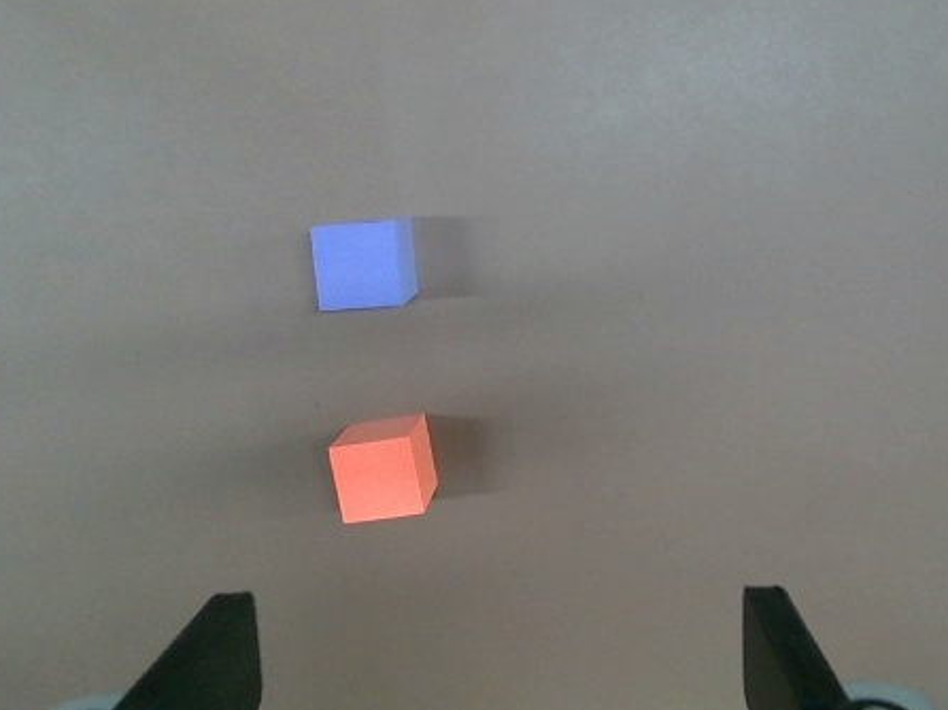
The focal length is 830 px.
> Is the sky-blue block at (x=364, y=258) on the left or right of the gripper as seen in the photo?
Left.
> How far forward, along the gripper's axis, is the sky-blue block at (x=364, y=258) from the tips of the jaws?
0.424 m.
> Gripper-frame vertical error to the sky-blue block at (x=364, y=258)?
0.043 m up.
